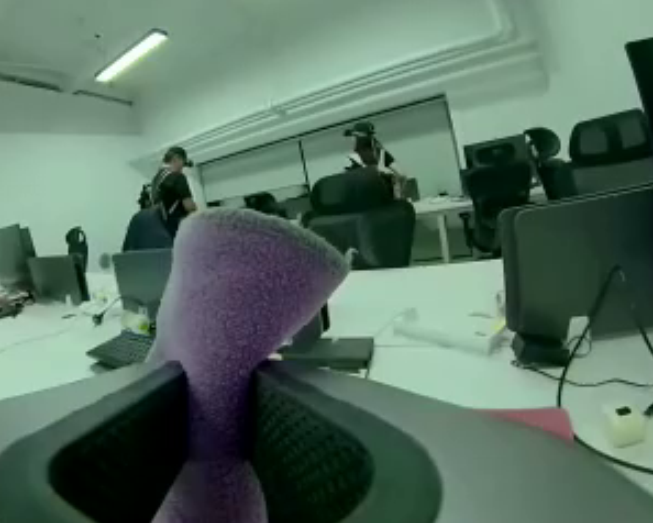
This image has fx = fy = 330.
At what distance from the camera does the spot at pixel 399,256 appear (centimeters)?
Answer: I'd estimate 137.7 cm.
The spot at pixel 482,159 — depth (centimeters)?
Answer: That's 250.0 cm.
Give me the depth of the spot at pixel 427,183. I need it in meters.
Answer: Looks like 3.670 m.
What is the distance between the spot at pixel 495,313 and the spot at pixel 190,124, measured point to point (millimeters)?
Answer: Looks like 4464 mm.
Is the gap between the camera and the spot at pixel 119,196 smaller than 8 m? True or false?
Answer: True.
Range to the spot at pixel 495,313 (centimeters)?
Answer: Close to 79.0 cm.
